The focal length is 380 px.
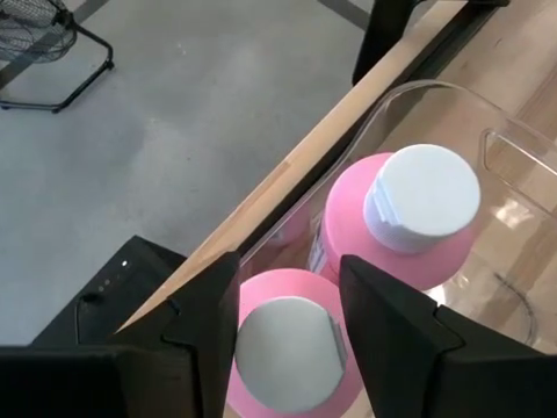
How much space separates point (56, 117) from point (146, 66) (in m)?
0.362

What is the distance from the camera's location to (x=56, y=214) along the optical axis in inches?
45.07

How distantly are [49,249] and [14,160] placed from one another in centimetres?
35.3

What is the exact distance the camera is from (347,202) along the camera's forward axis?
4.99 inches

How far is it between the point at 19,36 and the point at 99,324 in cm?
100.9

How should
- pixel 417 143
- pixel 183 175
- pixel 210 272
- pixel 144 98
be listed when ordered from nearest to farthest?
pixel 210 272 < pixel 417 143 < pixel 183 175 < pixel 144 98

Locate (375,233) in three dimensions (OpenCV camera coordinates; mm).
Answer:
(29, 8, 116)

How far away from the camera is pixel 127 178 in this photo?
3.879 feet

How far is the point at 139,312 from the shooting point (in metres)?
0.252

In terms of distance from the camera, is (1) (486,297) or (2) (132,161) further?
(2) (132,161)

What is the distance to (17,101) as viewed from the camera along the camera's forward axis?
1279 mm

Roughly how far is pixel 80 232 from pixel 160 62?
66.1cm

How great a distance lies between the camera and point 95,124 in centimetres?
124.7

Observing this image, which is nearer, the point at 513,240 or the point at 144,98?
the point at 513,240

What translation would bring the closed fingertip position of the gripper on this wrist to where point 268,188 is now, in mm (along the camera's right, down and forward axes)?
(-12, -35, 163)

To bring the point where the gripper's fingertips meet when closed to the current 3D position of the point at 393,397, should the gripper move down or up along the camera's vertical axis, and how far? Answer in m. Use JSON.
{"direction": "down", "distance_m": 0.017}

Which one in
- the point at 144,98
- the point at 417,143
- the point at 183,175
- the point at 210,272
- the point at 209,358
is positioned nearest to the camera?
the point at 209,358

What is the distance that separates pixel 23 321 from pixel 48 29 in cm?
85.0

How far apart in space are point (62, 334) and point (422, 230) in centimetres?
64.3

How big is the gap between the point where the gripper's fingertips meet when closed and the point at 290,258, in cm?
15.4

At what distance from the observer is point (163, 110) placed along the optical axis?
1261 mm

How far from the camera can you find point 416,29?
0.305 metres

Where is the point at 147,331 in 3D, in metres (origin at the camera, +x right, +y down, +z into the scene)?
(-0.022, 0.021, 0.062)

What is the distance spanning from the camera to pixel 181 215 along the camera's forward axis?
1.140 m

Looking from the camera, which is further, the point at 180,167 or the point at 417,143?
the point at 180,167

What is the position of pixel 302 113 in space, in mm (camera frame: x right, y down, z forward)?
(76, -315, 1248)

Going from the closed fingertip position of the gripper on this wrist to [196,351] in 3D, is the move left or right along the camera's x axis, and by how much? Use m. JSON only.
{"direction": "left", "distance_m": 0.017}
